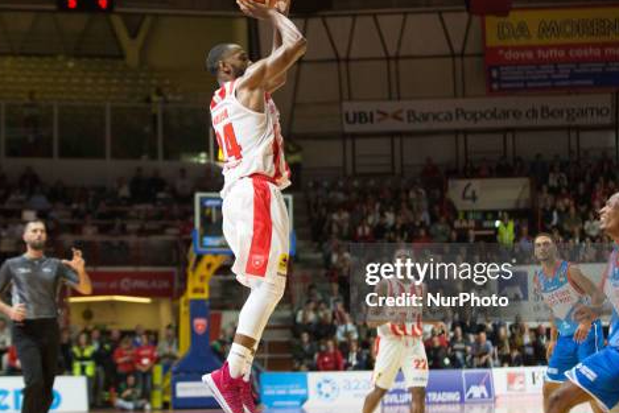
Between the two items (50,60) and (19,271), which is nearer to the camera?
(19,271)

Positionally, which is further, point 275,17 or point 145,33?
point 145,33

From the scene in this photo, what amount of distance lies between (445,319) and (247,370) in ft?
53.4

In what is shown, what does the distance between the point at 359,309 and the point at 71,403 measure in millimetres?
7363

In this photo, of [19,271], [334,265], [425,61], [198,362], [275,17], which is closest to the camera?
[275,17]

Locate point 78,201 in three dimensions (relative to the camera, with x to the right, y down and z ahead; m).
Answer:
(-6.49, -0.15, 33.31)

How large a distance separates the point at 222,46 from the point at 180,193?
26.9 m

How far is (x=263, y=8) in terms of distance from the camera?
7426mm

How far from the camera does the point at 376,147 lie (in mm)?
36207

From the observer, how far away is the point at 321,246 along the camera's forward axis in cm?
3244

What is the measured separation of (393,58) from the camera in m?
35.6

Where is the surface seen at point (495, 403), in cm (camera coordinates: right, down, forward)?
(352, 372, 2271)

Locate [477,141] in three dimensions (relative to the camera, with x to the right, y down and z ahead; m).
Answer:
(5.02, -1.94, 35.85)

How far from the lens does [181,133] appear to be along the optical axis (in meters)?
36.9

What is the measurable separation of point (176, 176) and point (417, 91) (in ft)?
25.3

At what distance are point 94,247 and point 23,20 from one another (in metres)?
11.9

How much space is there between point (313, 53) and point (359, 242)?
677cm

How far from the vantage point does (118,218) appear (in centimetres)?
3291

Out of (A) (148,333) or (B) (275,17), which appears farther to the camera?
(A) (148,333)

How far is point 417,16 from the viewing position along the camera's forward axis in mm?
34442

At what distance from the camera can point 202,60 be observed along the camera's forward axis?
129ft

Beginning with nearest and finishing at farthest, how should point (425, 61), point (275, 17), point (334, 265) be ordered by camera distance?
1. point (275, 17)
2. point (334, 265)
3. point (425, 61)

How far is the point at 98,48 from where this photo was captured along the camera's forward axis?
39.9 meters
